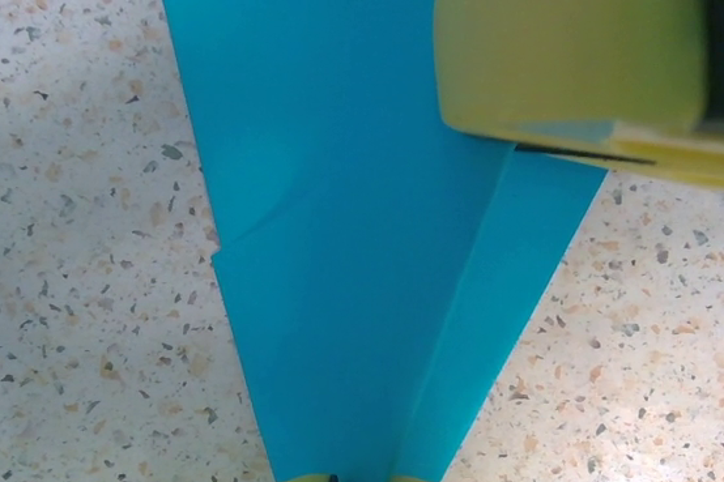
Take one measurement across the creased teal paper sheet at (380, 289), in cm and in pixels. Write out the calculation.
Physical span ~ 7.6 cm
Opposite edges: (230, 318), (561, 255)
Span in the image = sqrt((561 - 230)**2 + (318 - 255)**2) = 337 px
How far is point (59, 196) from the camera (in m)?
0.117
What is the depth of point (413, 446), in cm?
10.9
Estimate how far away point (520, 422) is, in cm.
11.3
